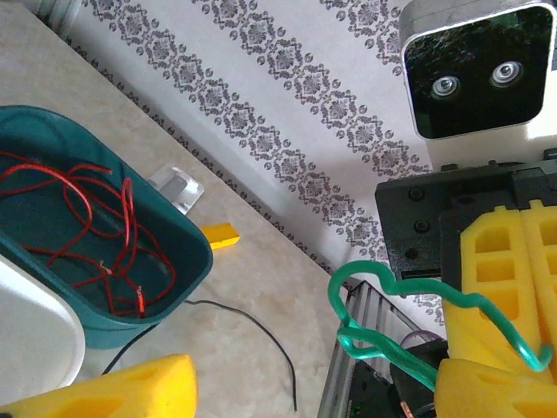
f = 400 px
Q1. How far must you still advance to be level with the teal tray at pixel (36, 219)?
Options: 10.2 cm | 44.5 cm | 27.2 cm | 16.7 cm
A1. 27.2 cm

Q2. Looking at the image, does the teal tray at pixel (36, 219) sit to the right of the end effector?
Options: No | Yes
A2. No

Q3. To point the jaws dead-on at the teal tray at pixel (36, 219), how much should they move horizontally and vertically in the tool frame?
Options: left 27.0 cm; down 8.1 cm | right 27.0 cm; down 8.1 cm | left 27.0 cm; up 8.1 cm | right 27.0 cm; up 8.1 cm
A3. left 27.0 cm; down 8.1 cm

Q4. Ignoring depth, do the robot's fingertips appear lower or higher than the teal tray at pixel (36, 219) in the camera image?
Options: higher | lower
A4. lower

